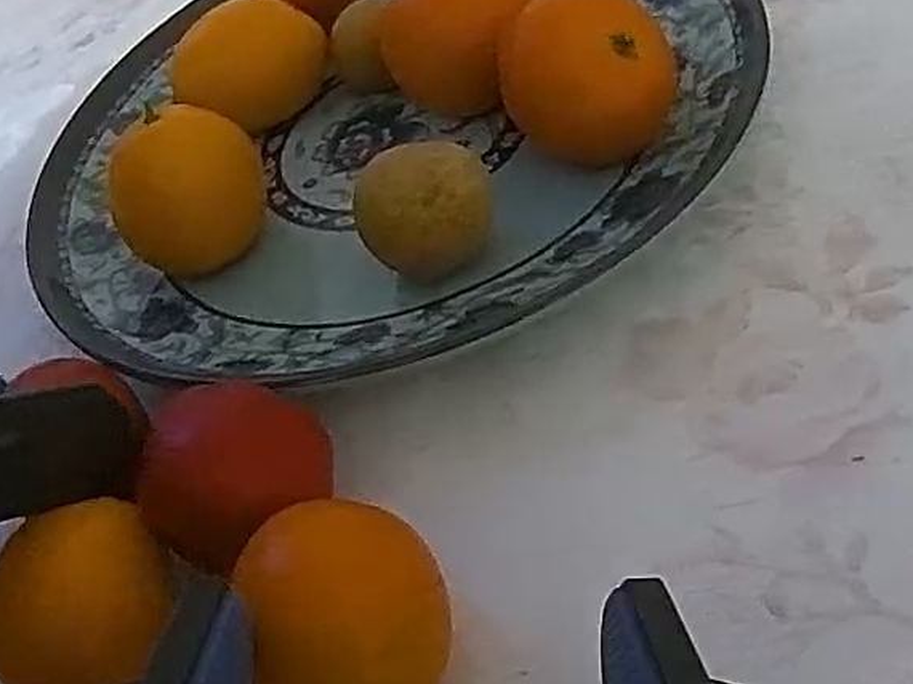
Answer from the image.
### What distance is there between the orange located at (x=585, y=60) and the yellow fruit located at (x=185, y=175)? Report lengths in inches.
3 in

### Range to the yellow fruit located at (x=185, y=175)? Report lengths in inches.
8 in

